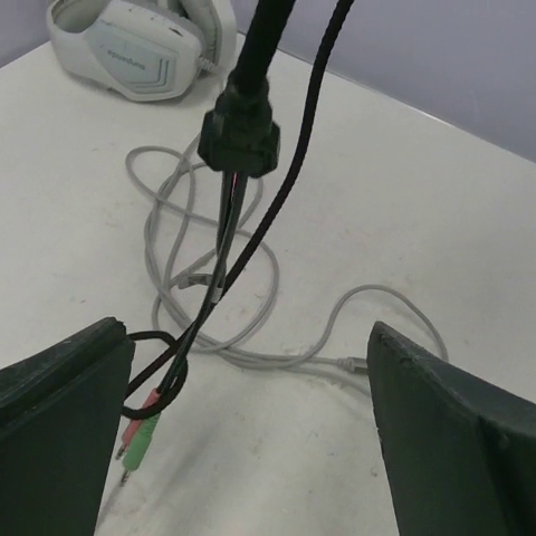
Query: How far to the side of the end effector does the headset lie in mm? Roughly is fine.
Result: left 117
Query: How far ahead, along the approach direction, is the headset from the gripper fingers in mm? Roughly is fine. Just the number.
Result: 373
